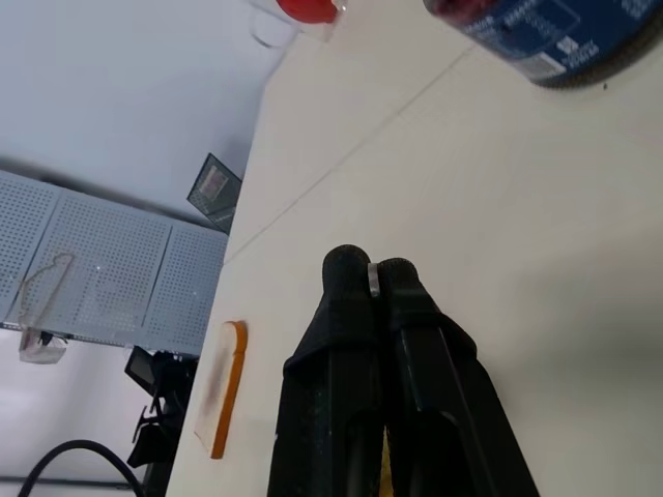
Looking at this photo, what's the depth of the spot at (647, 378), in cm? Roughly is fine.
The depth is 10 cm.
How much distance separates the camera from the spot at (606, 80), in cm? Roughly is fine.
Its depth is about 14 cm.
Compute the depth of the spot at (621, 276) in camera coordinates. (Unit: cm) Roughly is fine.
11 cm or so.
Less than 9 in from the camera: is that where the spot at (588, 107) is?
yep
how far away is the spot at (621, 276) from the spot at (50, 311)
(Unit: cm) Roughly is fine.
154 cm
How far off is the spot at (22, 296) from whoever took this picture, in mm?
Looks like 1268 mm.
